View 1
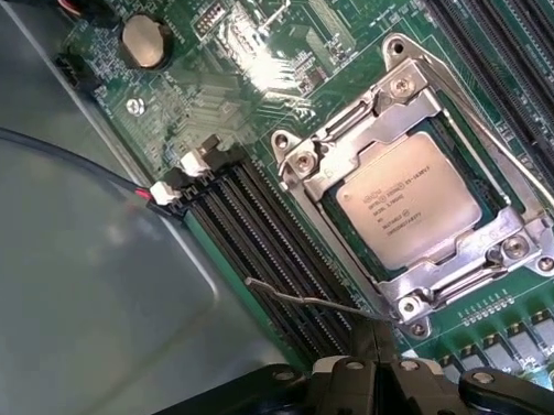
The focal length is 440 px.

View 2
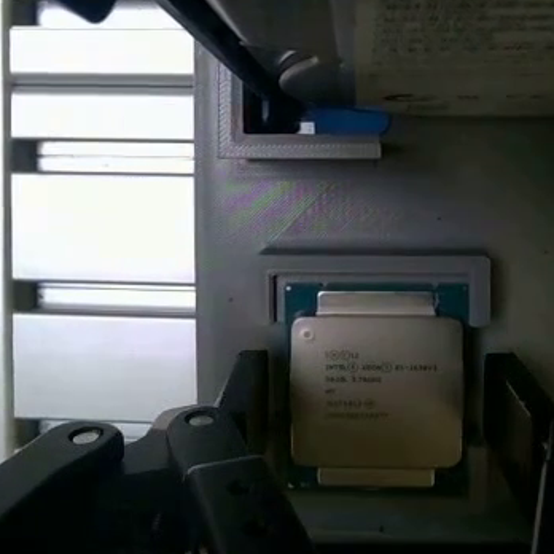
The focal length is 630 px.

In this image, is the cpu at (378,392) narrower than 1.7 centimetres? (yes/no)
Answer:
no
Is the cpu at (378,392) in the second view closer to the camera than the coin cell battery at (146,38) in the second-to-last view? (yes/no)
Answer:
yes
